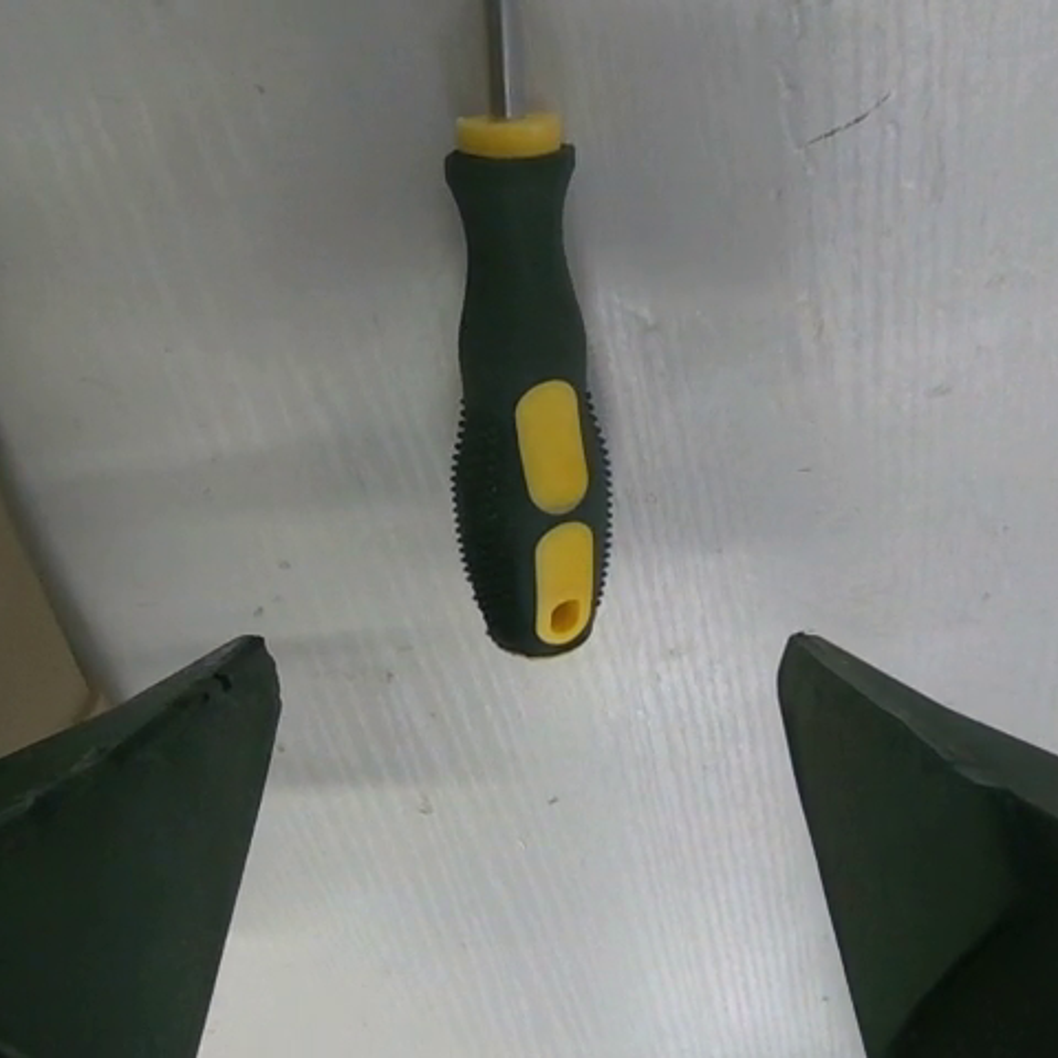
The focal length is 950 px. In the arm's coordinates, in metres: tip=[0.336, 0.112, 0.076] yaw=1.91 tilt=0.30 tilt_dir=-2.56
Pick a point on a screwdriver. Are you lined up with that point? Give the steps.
Screwdriver: pixel (527, 452)
Where the gripper would land: (546, 547)
Error right in the picture ≈ -0.003 m
Error up in the picture ≈ 0.018 m
Picture right, in the arm's axes = (cos(yaw), sin(yaw)) = (cos(1.91), sin(1.91)) = (-0.333, 0.943)
Picture up, in the arm's axes = (-sin(yaw), cos(yaw)) = (-0.943, -0.333)
Move = error right · picture right + error up · picture up = -0.003 · (-0.333, 0.943) + 0.018 · (-0.943, -0.333) = (-0.016, -0.009) m
Goal = tip + move = (0.336, 0.112) + (-0.016, -0.009) = (0.320, 0.103) m
Distance to move = √((-0.016)² + (-0.009)²) = 0.018 m
Lined up (within 0.02 m)? 0.018 < 0.02, so yes
